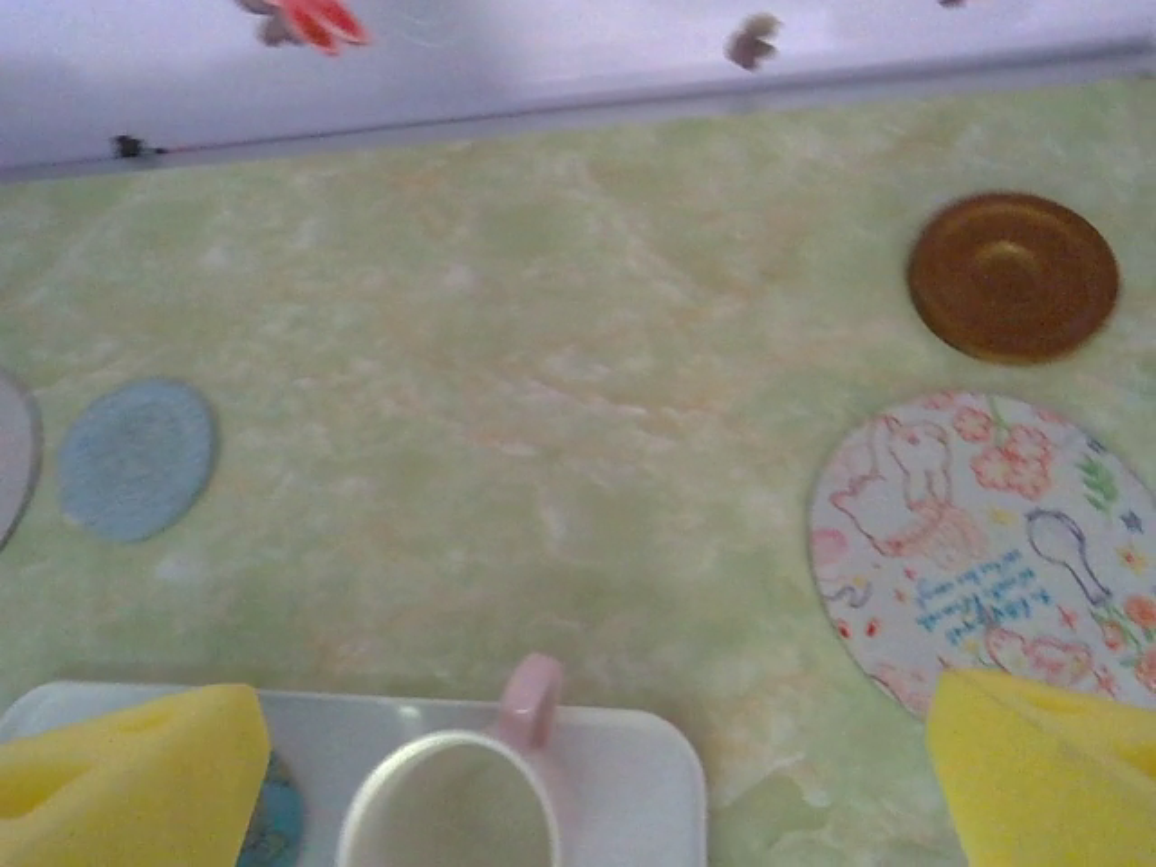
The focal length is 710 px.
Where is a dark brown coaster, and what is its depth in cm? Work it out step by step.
Location: (1012, 275)
Edges: (920, 233), (1103, 324)
Apparent size = sqrt((1103 - 920)**2 + (324 - 233)**2) = 204 px
Real size ~ 10.8 cm
Depth = focal length * real size / apparent size = 710 * 10.8 / 204 = 37.6 cm
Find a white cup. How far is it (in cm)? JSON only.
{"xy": [454, 811], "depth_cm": 30.8}
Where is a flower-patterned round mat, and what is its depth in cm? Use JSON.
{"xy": [985, 544], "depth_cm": 35.5}
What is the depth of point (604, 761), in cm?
33.8
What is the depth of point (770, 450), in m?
0.388
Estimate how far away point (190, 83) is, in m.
0.500
